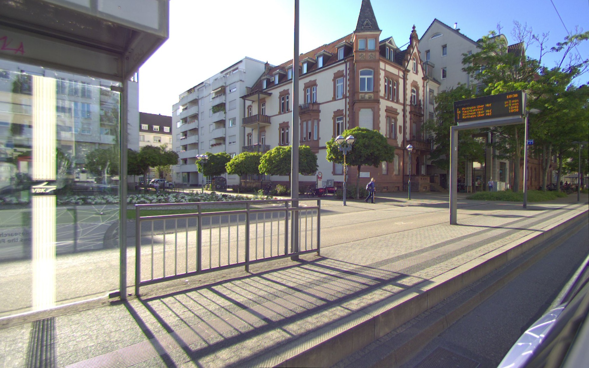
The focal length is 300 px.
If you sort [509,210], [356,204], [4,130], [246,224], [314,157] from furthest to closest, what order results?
1. [4,130]
2. [314,157]
3. [356,204]
4. [509,210]
5. [246,224]

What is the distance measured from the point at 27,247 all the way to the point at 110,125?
4677 centimetres

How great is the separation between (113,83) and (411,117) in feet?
118

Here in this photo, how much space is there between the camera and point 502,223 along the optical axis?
8.41 meters

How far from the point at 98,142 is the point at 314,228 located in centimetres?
4702

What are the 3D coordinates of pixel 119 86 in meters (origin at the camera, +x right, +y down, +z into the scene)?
(-1.81, -0.96, 3.23)

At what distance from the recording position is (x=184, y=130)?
2603 inches

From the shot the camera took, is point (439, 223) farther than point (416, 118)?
No

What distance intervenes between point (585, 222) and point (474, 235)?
22.9 ft

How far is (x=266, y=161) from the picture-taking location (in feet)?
94.9

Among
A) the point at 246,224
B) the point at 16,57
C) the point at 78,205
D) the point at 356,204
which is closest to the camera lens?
the point at 16,57

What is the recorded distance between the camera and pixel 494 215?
420 inches

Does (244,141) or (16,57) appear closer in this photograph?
(16,57)

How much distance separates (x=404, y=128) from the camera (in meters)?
34.2

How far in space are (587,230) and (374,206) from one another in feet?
27.3

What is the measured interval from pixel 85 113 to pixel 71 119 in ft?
6.10

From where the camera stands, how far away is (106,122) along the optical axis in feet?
148

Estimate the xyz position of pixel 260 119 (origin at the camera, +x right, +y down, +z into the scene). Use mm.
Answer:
(-4006, -7872, 40573)

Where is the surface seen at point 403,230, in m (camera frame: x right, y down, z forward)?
(2.77, 1.18, 7.46)

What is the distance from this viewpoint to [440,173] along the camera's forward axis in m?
35.8

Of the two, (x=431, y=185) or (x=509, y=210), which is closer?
(x=509, y=210)

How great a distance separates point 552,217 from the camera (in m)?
9.38

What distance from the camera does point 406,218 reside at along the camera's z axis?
10.4m
